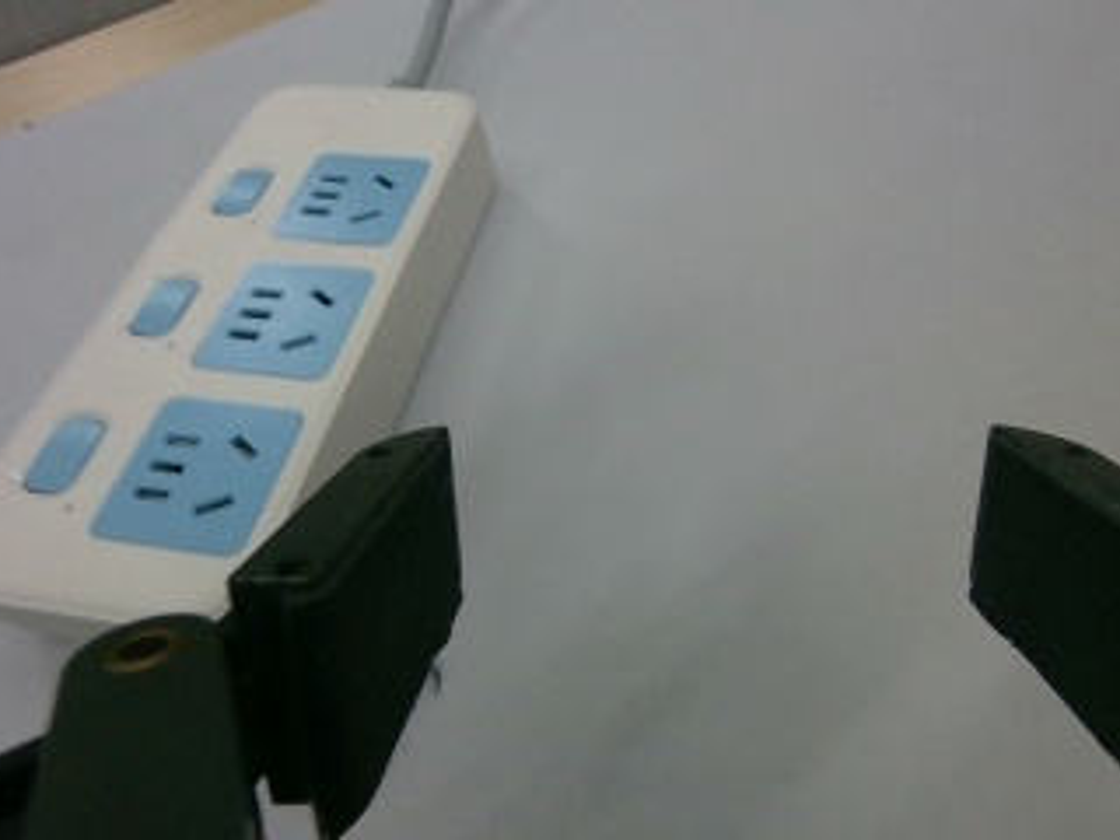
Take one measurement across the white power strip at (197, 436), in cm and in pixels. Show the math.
Actual span ≈ 16.6 cm
Edges: (54, 633), (447, 96)
Span in pixels = sqrt((447 - 54)^2 + (633 - 96)^2) = 665 px
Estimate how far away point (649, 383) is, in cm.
20.3
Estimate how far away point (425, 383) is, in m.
0.21
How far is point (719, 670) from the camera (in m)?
0.16
